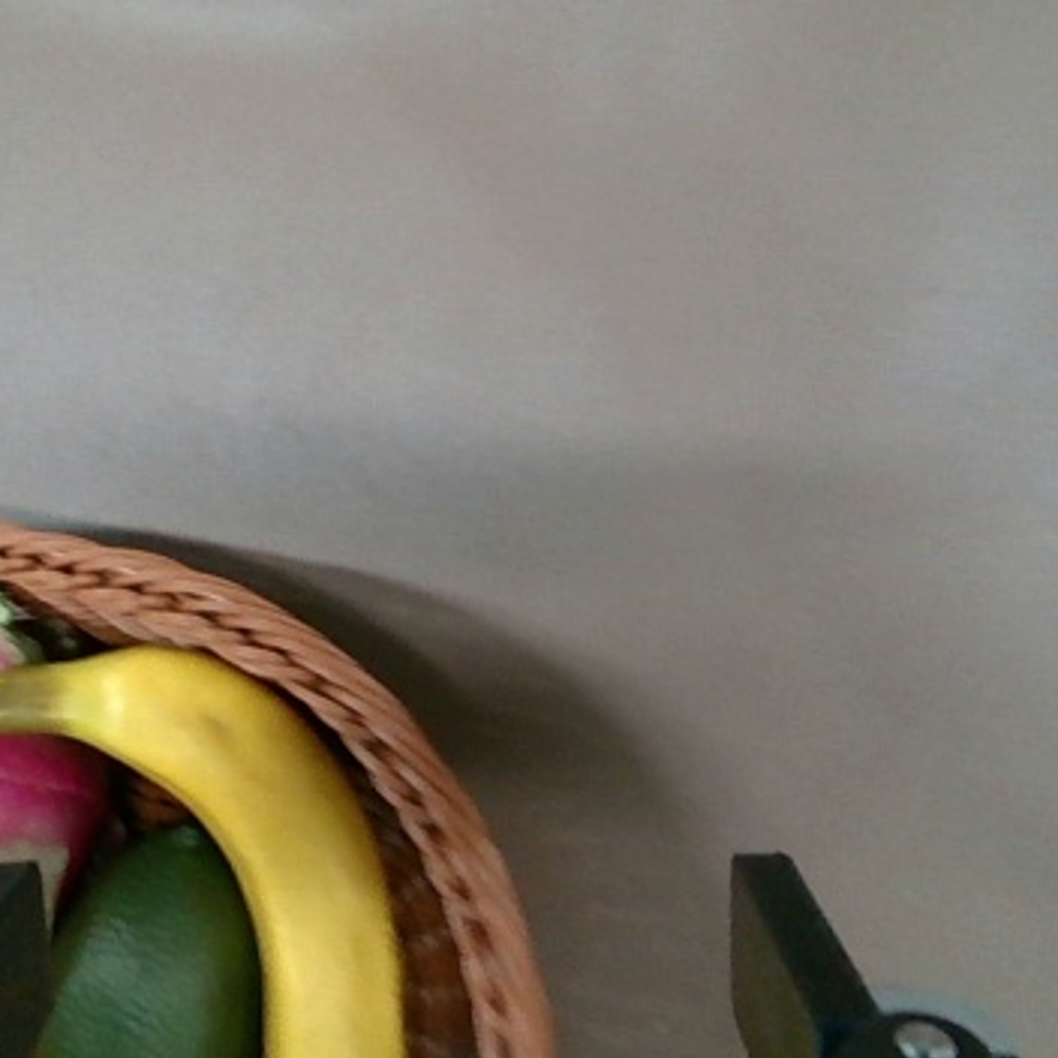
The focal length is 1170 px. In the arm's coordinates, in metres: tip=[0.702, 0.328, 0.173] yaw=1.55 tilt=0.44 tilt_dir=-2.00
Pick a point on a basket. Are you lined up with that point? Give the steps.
Basket: at (464, 912)
Where the gripper would land: (670, 705)
Offset right in the picture ≈ -0.032 m
Offset up in the picture ≈ -0.039 m
Picture right, in the arm's axes = (cos(yaw), sin(yaw)) = (cos(1.55), sin(1.55)) = (0.021, 1.000)
Picture up, in the arm's axes = (-sin(yaw), cos(yaw)) = (-1.000, 0.021)
Move = offset right * picture right + offset up * picture up = -0.032 * (0.021, 1.000) + (-0.039) * (-1.000, 0.021) = (0.038, -0.033) m
Goal = tip + move = (0.702, 0.328) + (0.038, -0.033) = (0.740, 0.295) m
Distance to move = sqrt(0.038^2 + (-0.033)^2) = 0.050 m
Lined up (within 0.02 m)? 0.050 >= 0.02, so no
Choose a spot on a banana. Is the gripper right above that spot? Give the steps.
Banana: at (296, 912)
Where the gripper would land: (670, 705)
Offset right in the picture ≈ -0.082 m
Offset up in the picture ≈ -0.048 m
Picture right, in the arm's axes = (cos(yaw), sin(yaw)) = (cos(1.55), sin(1.55)) = (0.021, 1.000)
Picture up, in the arm's axes = (-sin(yaw), cos(yaw)) = (-1.000, 0.021)
Move = offset right * picture right + offset up * picture up = -0.082 * (0.021, 1.000) + (-0.048) * (-1.000, 0.021) = (0.046, -0.083) m
Goal = tip + move = (0.702, 0.328) + (0.046, -0.083) = (0.748, 0.245) m
Distance to move = sqrt(0.046^2 + (-0.083)^2) = 0.095 m
Lined up (within 0.02 m)? 0.095 >= 0.02, so no
